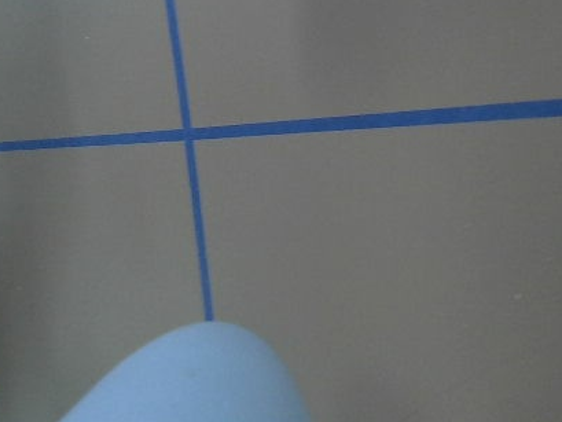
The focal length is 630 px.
1. Which sits further from the lens, the surface at column 235, row 194 or the surface at column 24, row 7?
Options: the surface at column 235, row 194 | the surface at column 24, row 7
the surface at column 24, row 7
2. Give me the depth of the surface at column 323, row 118.
Options: 451 millimeters | 731 millimeters
451 millimeters
3. How far does the surface at column 323, row 118 sit from the surface at column 536, row 0?
Options: 314 millimeters | 157 millimeters
157 millimeters
4. Taking depth into account, what's the distance between the surface at column 293, row 32 and the surface at column 235, row 194?
Options: 136 millimeters | 85 millimeters | 33 millimeters | 53 millimeters
136 millimeters
5. Depth reading at the surface at column 293, row 32?
Options: 451 millimeters | 218 millimeters
451 millimeters
6. How far away does the surface at column 17, row 7 sit from the point where this was shot?
Options: 340 millimeters | 628 millimeters | 184 millimeters | 100 millimeters
628 millimeters
7. How far off is the surface at column 536, row 0 from whoever took this picture?
Options: 665 millimeters | 357 millimeters
357 millimeters
8. Distance of the surface at column 531, row 271 from the lens?
Options: 166 millimeters | 388 millimeters | 253 millimeters
388 millimeters
